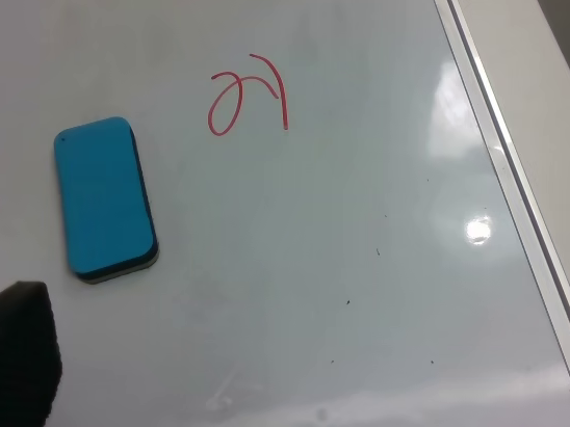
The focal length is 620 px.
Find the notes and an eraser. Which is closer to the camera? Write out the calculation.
Notes: pixel (247, 96), depth: about 45.8 cm
Eraser: pixel (104, 197), depth: about 39.8 cm
Compare the depths: 39.8 < 45.8
Closer: eraser
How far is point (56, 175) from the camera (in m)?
0.427
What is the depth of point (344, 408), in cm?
32.9
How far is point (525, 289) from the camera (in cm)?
36.2
